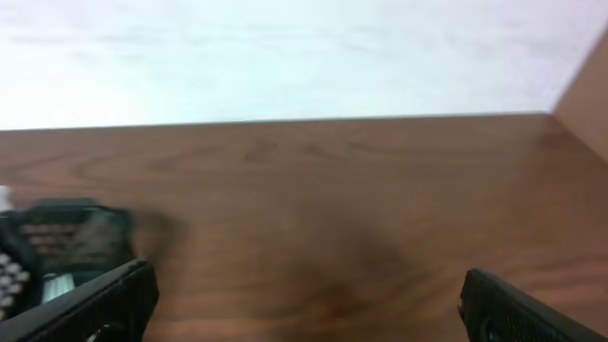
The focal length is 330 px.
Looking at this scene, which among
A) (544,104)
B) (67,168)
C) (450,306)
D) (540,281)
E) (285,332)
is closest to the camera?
(285,332)

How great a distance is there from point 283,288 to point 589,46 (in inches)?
24.27

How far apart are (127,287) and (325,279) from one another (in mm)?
282

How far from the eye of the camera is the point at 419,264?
1.186 ft

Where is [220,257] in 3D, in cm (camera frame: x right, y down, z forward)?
(-9.2, 9.6, 36.1)

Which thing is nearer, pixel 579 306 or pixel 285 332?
pixel 285 332

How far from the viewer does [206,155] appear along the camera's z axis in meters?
0.490

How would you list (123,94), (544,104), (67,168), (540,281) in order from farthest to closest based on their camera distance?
1. (544,104)
2. (123,94)
3. (67,168)
4. (540,281)

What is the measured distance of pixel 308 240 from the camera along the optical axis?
38.2 centimetres

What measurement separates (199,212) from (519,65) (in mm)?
555

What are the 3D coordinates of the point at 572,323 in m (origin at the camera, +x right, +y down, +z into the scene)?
(0.053, 0.030, 0.064)

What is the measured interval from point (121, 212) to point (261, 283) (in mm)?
151

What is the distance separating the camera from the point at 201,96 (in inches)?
20.49

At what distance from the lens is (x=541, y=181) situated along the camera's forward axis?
470mm

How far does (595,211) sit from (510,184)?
0.342 feet

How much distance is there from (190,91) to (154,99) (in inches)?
2.34

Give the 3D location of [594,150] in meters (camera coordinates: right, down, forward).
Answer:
(0.476, -0.033, 0.528)

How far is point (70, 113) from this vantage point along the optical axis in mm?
515

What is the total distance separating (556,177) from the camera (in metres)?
0.476

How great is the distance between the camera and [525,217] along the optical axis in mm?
416

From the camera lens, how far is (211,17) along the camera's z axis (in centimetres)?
44.3

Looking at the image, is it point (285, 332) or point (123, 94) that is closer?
point (285, 332)

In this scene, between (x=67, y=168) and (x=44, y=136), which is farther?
(x=44, y=136)
